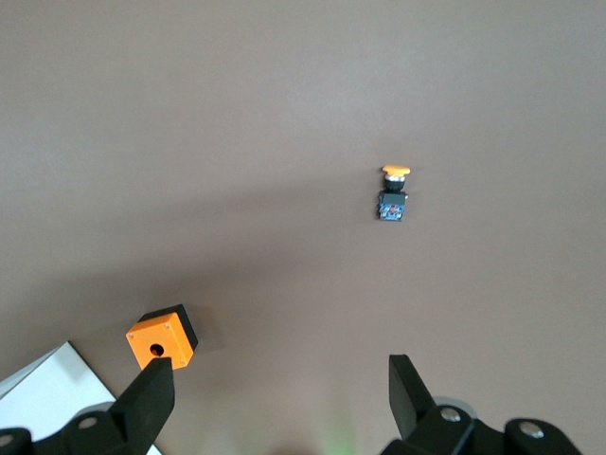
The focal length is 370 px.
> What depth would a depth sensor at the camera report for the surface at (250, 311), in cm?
~60.3 cm
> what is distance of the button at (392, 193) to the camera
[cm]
~53.3 cm
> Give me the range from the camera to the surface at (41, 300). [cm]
~59.6 cm
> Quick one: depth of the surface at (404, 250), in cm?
~57.7 cm
